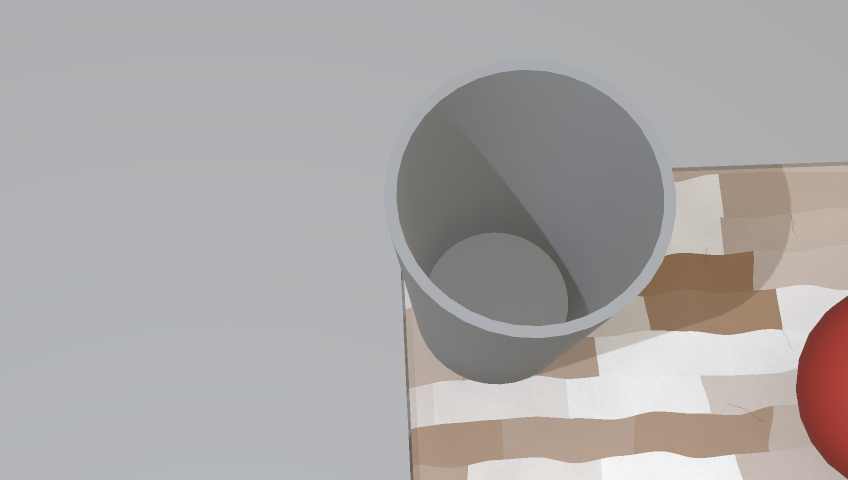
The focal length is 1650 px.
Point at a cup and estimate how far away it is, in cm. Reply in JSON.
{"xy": [525, 214], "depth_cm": 50.4}
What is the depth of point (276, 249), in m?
1.463
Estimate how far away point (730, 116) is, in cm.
151.3
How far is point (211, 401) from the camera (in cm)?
142.3
